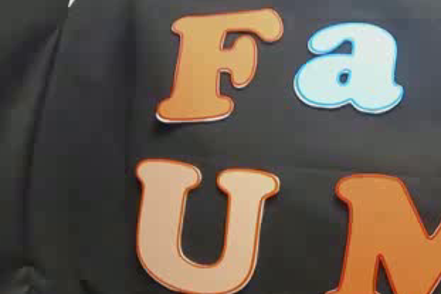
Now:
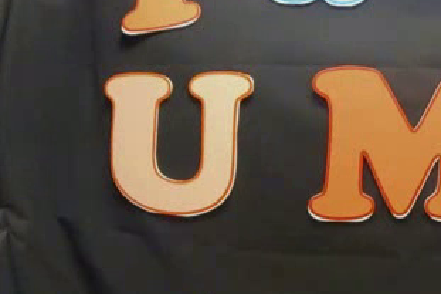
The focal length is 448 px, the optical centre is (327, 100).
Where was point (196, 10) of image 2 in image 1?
[229, 105]
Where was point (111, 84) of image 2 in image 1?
[142, 167]
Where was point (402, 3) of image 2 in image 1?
[428, 112]
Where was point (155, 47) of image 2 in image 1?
[187, 137]
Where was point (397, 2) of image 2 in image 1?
[424, 110]
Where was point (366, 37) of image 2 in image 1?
[391, 145]
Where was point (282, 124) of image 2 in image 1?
[304, 223]
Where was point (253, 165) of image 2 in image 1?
[273, 258]
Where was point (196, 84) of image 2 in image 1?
[224, 178]
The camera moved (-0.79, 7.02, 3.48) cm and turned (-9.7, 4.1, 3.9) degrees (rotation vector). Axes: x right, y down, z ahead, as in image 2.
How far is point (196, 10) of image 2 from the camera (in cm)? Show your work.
Same point in image 1: (229, 105)
Lens distortion: too large to triangulate
Estimated depth ≈ 80.2 cm
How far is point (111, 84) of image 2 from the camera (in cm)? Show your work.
Same point in image 1: (142, 167)
Lens distortion: too large to triangulate
Estimated depth ≈ 77.9 cm
